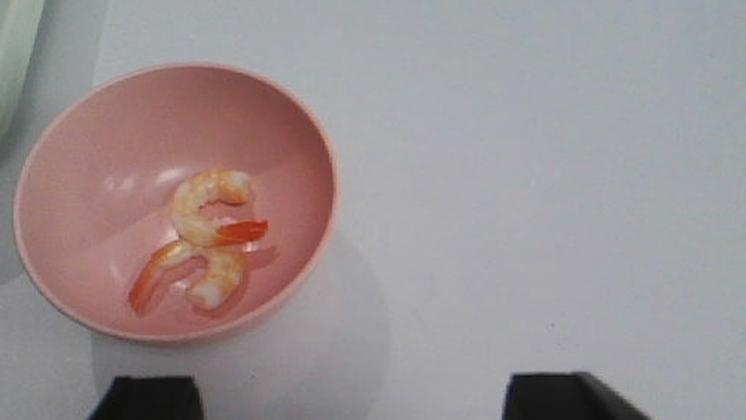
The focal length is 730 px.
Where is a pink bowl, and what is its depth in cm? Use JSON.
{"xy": [104, 170], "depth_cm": 34.3}
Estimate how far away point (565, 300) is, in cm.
35.0
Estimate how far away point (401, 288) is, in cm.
35.2
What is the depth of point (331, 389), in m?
0.330
